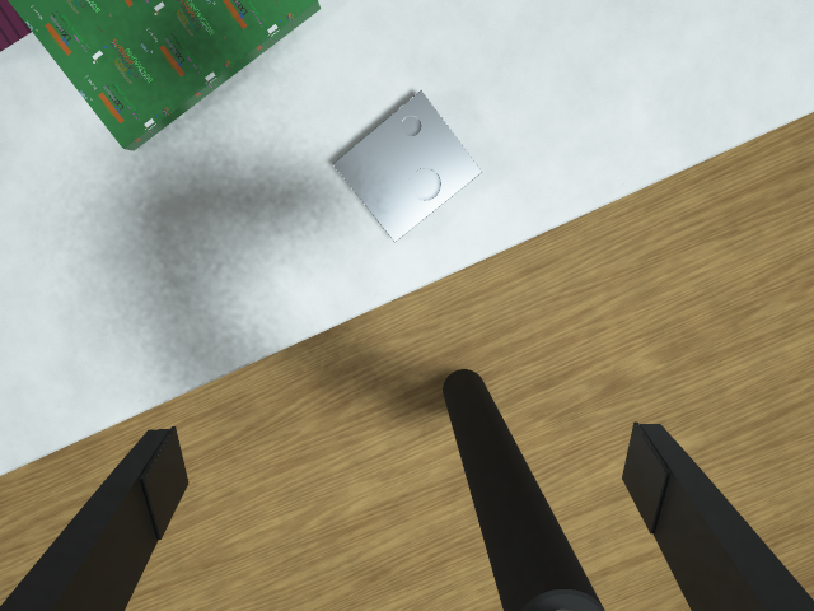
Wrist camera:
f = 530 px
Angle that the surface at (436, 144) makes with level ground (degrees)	0°
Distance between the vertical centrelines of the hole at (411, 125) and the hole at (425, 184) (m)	0.043 metres
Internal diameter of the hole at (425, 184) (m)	0.024 metres
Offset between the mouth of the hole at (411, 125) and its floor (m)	0.006 metres
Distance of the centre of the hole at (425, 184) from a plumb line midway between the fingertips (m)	0.074 metres
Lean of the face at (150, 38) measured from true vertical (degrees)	90°
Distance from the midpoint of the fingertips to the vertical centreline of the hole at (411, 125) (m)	0.113 metres
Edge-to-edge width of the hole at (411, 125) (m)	0.015 metres
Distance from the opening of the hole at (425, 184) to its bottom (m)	0.005 metres
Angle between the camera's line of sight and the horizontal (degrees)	79°
